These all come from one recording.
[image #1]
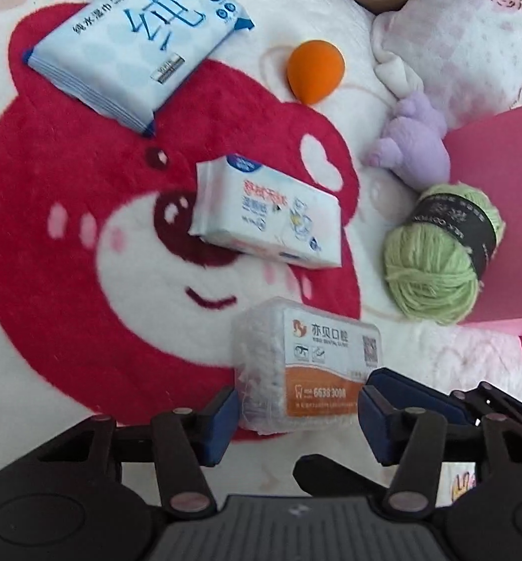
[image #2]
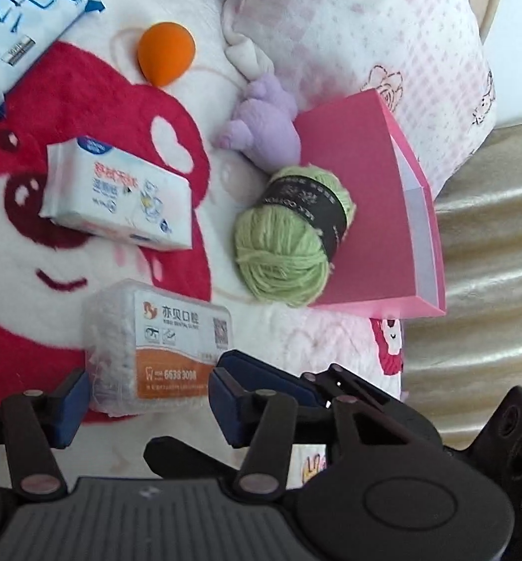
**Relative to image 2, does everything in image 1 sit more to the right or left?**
Right

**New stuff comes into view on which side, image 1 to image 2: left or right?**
Right

